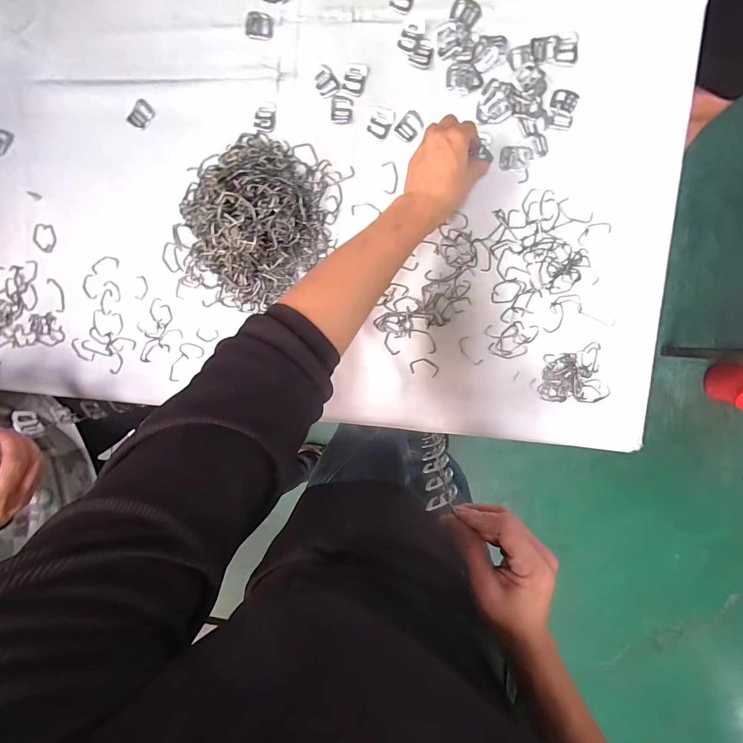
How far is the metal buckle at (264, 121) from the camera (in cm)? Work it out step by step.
Endpoints: (265, 106), (265, 134)
Actual span ≈ 3.4 cm
Apparent span = 134 − 106 = 28 px
Focal length ≈ 350 px
Depth = focal length × actual span / apparent span = 350 × 3.4 / 28 = 42.5 cm
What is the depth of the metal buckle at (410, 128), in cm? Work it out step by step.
Endpoints: (419, 115), (399, 137)
Actual span ≈ 3.6 cm
Apparent span = √((419 − 399)² + (137 − 115)²) = 30 px
Depth = focal length × actual span / apparent span = 350 × 3.6 / 30 = 42.0 cm
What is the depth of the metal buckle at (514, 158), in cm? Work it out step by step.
Endpoints: (499, 158), (533, 158)
Actual span ≈ 4.0 cm
Apparent span = 533 − 499 = 34 px
Depth = focal length × actual span / apparent span = 350 × 4.0 / 34 = 41.2 cm
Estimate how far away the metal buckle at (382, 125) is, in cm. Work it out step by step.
Endpoints: (389, 109), (378, 139)
Actual span ≈ 3.9 cm
Apparent span = √((389 − 378)² + (139 − 109)²) = 32 px
Depth = focal length × actual span / apparent span = 350 × 3.9 / 32 = 42.7 cm
